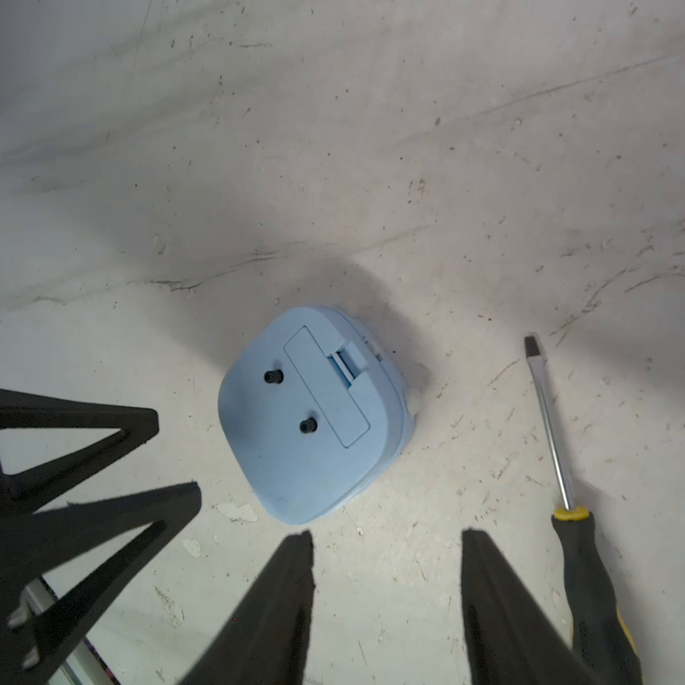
true width of the alarm at (307, 439): 3.8 inches
